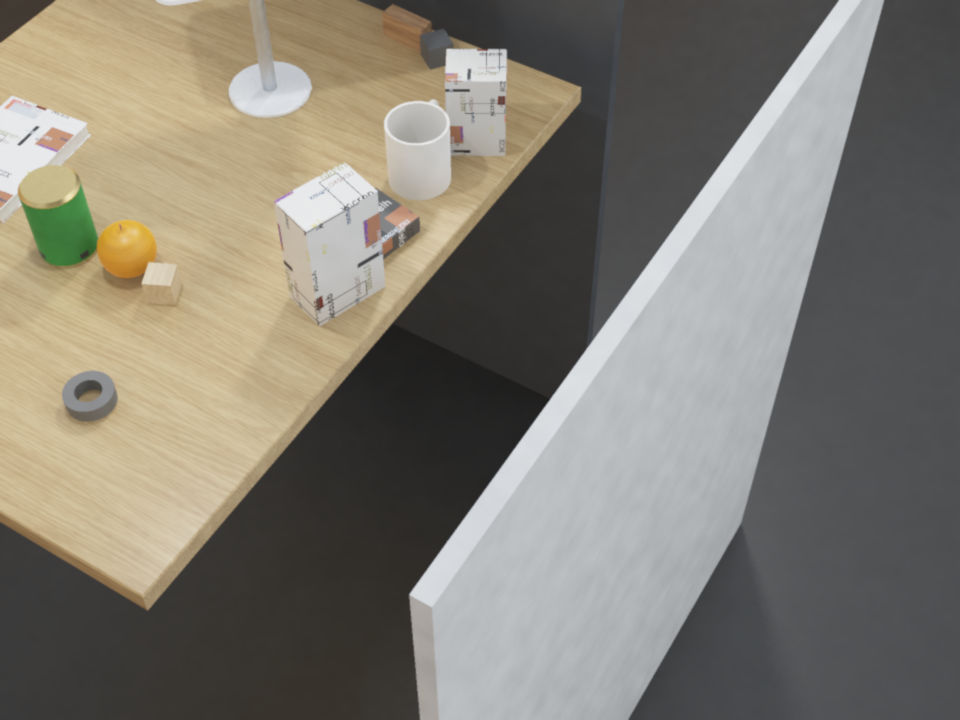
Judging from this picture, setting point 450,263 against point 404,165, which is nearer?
point 404,165

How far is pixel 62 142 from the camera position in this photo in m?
1.818

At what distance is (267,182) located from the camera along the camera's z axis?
1.800m

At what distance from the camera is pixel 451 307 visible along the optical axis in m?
2.607

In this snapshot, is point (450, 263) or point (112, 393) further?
point (450, 263)

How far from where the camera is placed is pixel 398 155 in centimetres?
172.8

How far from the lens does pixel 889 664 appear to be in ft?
7.511

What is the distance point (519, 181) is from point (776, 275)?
0.642m

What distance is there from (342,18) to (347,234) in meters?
0.574

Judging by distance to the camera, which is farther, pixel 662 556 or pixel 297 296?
pixel 662 556

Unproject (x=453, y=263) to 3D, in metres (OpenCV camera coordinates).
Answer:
(-0.048, -0.176, 2.505)

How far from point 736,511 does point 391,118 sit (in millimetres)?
986

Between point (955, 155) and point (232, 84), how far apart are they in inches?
71.55

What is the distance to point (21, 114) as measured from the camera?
185.3 centimetres

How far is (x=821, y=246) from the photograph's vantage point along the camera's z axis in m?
2.888

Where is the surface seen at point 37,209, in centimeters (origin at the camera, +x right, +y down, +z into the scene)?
(-52.4, -17.8, 162.5)

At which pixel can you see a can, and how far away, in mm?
[58, 215], 1636 mm

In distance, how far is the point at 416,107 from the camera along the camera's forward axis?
1.760m
